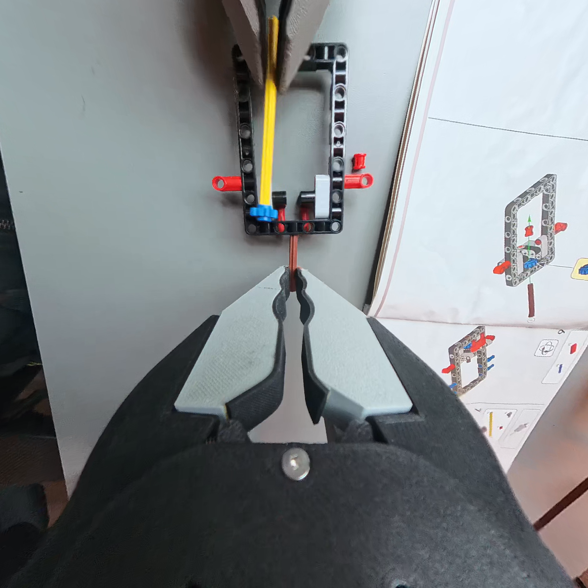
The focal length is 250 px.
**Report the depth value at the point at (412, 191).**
15.2 cm

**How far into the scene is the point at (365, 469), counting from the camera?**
4.9 cm

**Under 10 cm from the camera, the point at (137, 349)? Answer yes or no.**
No

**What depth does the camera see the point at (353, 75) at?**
13.4 cm

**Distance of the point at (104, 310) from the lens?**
18.5 cm

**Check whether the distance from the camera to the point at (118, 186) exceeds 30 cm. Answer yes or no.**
No

